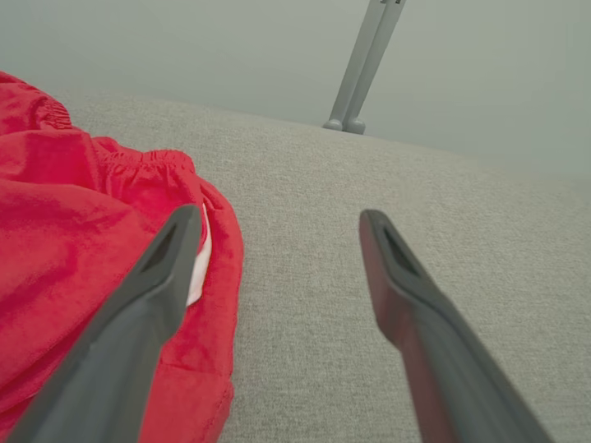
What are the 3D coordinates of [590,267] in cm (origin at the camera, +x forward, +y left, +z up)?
(35.9, -25.4, -3.9)

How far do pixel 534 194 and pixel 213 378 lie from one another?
1.365 ft

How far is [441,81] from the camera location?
0.74 metres

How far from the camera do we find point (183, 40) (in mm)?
609

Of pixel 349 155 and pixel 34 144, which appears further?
pixel 349 155

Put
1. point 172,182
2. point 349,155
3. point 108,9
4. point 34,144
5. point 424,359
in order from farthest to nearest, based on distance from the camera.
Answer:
point 108,9
point 349,155
point 172,182
point 34,144
point 424,359

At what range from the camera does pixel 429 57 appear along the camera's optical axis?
708 millimetres

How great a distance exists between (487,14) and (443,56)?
0.09m

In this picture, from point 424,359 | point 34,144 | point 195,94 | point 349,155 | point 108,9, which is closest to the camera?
point 424,359

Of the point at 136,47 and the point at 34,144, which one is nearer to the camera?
the point at 34,144

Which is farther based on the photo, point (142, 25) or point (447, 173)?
point (142, 25)

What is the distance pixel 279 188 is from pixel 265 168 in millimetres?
28

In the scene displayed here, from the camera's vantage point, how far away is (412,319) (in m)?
0.08

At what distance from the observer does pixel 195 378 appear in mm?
174

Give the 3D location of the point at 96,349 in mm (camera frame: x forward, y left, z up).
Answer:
(65, 33, -21)

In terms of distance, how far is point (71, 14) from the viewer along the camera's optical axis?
1.814 ft

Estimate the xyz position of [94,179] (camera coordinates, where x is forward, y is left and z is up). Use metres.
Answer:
(0.215, 0.112, 0.023)

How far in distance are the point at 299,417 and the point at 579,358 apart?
19.8cm

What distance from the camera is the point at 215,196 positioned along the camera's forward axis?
26.1 centimetres

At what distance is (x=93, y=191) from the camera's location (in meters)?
0.19

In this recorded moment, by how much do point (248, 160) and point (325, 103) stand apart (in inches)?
17.06

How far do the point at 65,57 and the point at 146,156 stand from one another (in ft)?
1.60

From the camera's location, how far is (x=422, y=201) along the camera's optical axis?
35.9cm
